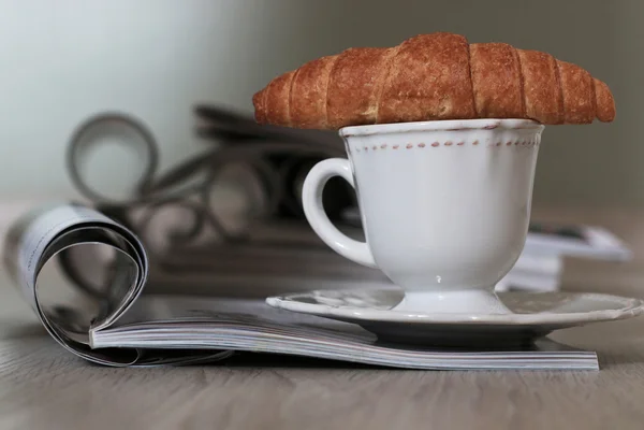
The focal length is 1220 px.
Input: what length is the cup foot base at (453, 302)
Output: 5.0 centimeters
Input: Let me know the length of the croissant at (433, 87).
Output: 14.1 centimeters
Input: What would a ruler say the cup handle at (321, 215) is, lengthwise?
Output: 4.9 centimeters
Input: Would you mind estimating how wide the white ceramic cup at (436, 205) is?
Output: 9.5 centimeters
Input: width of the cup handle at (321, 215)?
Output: 2.6 centimeters
